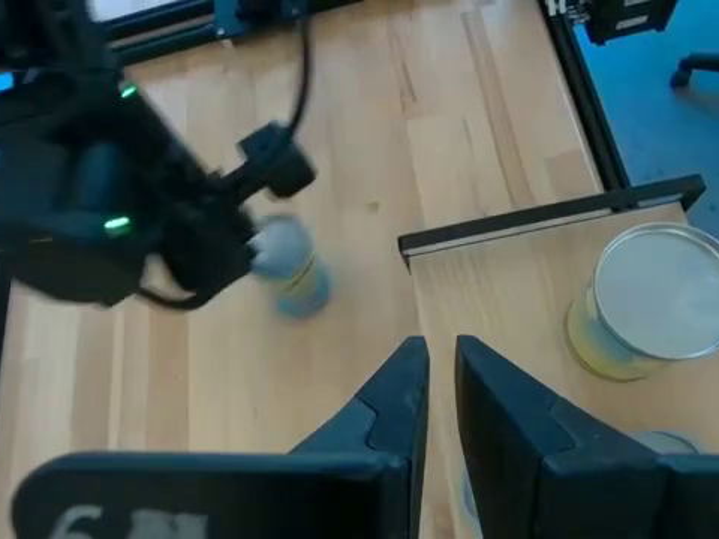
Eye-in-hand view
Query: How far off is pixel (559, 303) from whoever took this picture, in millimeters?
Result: The depth is 327 mm.
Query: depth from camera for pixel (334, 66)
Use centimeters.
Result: About 64.0 cm.
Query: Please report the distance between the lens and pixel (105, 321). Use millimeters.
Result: About 585 mm.
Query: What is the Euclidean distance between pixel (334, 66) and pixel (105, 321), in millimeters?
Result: Roughly 424 mm in a straight line.
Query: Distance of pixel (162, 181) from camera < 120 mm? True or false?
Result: false
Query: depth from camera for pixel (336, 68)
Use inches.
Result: 25.1 in from the camera.
